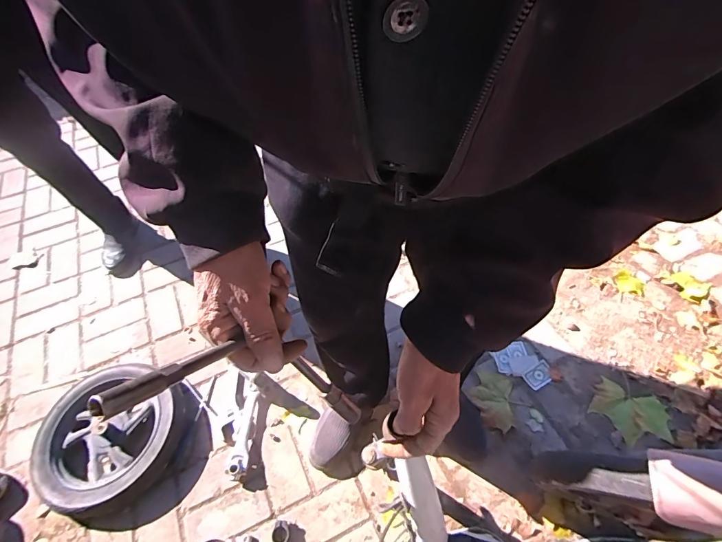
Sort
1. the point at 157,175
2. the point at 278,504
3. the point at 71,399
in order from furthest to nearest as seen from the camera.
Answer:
the point at 71,399, the point at 278,504, the point at 157,175

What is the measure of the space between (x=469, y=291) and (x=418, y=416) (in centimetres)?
11.6

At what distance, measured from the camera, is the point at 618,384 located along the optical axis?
1.067m

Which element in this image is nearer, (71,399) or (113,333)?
(71,399)

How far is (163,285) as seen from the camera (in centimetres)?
133.2

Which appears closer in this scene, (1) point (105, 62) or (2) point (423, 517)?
(1) point (105, 62)

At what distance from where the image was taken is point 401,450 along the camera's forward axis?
369 millimetres

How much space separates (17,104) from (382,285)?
1211 millimetres

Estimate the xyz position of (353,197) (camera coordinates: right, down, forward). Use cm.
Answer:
(-0.7, -6.8, 36.1)

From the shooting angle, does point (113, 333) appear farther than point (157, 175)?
Yes

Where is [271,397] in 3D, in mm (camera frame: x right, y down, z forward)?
(-244, 346, 1063)

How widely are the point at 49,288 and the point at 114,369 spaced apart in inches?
19.22

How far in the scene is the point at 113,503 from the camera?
91.2 cm

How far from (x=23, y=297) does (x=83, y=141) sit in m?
0.949

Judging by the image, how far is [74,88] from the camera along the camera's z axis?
0.868 feet

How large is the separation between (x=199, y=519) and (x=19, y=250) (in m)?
1.235

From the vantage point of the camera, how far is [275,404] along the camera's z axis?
1.056 metres

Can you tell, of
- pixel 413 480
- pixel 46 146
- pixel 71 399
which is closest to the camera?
pixel 413 480

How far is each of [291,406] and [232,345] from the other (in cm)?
84.2

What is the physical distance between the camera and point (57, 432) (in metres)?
0.985

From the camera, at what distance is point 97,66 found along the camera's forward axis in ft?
0.829

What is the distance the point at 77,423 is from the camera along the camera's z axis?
3.294 ft

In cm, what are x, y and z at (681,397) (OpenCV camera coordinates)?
(84.9, 33.6, 102.6)
